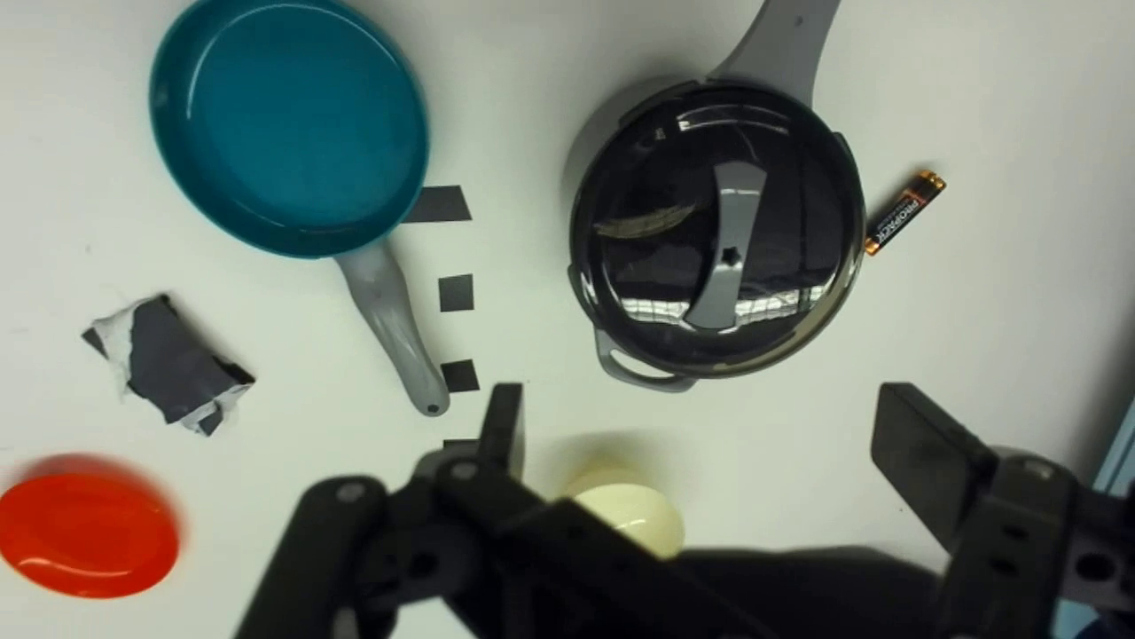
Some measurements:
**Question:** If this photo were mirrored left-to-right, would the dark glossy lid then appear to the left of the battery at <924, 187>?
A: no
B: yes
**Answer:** A: no

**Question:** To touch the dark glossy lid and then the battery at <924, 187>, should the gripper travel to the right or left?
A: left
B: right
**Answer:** B: right

